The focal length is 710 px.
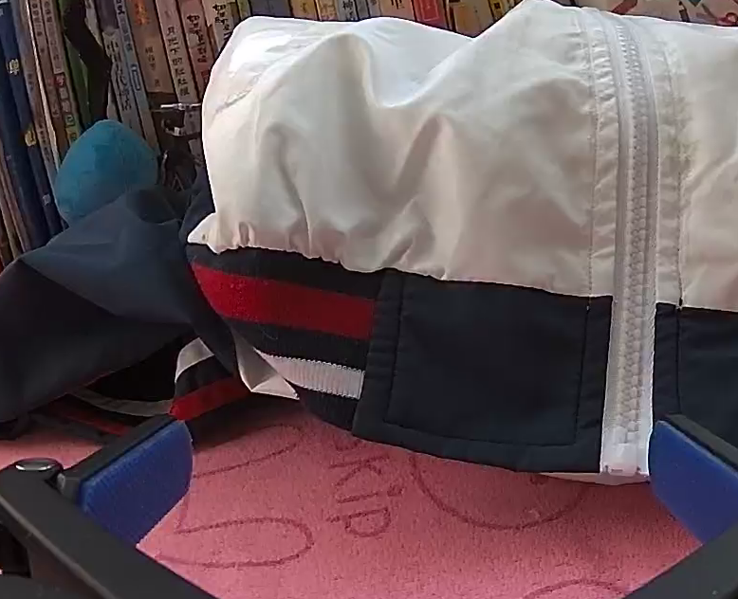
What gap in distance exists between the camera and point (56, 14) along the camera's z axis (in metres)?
0.45

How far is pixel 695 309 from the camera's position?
19.1 centimetres

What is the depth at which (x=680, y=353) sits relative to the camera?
7.36 inches

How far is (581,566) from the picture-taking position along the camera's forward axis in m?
0.18

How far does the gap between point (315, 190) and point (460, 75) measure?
0.06 m

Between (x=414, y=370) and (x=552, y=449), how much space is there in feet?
0.14

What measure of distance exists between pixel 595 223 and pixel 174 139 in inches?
14.45

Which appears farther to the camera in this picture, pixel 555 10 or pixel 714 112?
pixel 555 10

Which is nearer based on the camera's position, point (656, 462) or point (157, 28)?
point (656, 462)

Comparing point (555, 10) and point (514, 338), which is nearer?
point (514, 338)

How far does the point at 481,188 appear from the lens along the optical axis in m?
0.20

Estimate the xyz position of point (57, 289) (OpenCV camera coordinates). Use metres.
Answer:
(-0.123, -0.002, 0.262)

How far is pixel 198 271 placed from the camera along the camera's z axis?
0.22 meters

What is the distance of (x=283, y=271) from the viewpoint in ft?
0.67

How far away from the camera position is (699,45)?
22.8 centimetres

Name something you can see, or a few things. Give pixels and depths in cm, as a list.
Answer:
- navy sleeve (78, 321): 26.7 cm
- white zipper (637, 245): 19.9 cm
- pink mat (334, 530): 20.9 cm

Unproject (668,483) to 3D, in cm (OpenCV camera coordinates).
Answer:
(5.8, 3.7, 12.7)

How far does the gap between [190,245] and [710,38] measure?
0.664 feet
